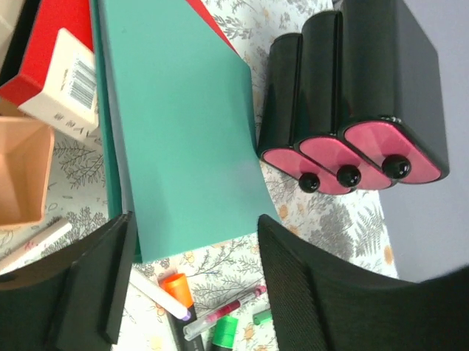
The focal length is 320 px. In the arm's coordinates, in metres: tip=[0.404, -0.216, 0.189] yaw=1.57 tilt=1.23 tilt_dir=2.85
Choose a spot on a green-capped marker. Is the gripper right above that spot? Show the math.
Green-capped marker: pixel (228, 321)
Going straight down, the gripper lands at: (153, 224)
Offset right in the image ≈ 0.172 m
Offset up in the image ≈ -0.087 m
Image right, in the arm's axes = (cos(yaw), sin(yaw)) = (cos(1.57), sin(1.57)) = (0.001, 1.000)
Image up, in the arm's axes = (-sin(yaw), cos(yaw)) = (-1.000, 0.001)
Move = offset right × image right + offset up × image up = 0.172 × (0.001, 1.000) + (-0.087) × (-1.000, 0.001) = (0.087, 0.172) m
Goal = tip + move = (0.404, -0.216) + (0.087, 0.172) = (0.491, -0.044) m
Distance to move = √(0.087² + 0.172²) = 0.193 m
Lined up (within 0.02 m)? 0.193 ≥ 0.02, so no
